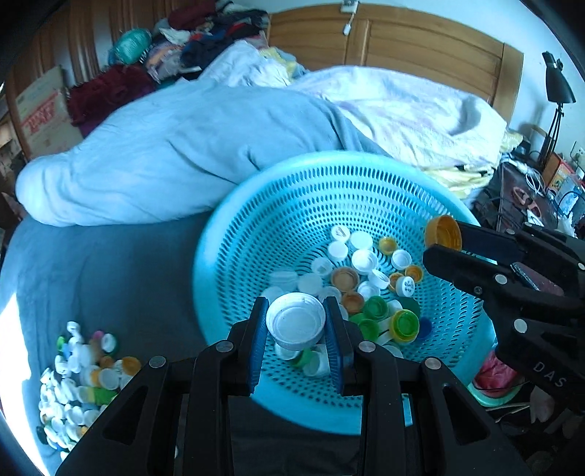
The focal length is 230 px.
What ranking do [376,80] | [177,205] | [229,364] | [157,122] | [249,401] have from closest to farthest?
[229,364], [249,401], [177,205], [376,80], [157,122]

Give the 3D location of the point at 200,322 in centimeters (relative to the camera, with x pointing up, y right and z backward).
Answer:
(-6.7, -8.4, -18.4)

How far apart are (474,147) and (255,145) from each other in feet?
1.540

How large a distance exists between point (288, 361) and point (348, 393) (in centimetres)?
18.8

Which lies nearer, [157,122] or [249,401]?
[249,401]

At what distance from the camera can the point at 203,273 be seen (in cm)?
21.6

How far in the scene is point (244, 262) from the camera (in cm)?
29.2

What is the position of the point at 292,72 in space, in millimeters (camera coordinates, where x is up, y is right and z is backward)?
(733, -3, -734)

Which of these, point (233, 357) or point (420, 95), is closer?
point (233, 357)

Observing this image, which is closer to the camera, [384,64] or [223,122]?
[223,122]

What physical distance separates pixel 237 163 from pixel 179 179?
16.2 cm

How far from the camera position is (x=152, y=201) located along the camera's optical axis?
0.407 metres

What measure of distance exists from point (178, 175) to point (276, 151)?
23.6cm

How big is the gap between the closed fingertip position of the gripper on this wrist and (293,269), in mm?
205

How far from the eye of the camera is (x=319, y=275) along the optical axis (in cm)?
31.3

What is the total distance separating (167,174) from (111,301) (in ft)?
0.992

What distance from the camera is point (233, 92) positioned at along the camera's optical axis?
2.259ft

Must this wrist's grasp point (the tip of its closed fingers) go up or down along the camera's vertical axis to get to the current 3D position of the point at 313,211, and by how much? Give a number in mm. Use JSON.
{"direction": "up", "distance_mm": 94}

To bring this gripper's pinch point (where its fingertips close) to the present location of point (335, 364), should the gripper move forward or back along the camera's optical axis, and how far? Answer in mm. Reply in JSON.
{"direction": "back", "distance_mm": 51}

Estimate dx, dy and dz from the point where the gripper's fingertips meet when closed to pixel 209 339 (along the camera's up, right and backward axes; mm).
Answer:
(-45, -72, -43)

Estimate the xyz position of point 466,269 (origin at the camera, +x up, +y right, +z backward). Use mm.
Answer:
(-11, 86, -87)

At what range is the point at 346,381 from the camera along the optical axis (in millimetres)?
67

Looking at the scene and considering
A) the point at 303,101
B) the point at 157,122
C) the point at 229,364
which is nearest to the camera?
the point at 229,364

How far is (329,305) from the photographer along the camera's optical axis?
11.1 cm

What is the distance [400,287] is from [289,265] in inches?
6.57

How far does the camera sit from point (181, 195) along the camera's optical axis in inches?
16.11

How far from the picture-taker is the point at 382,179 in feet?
1.071
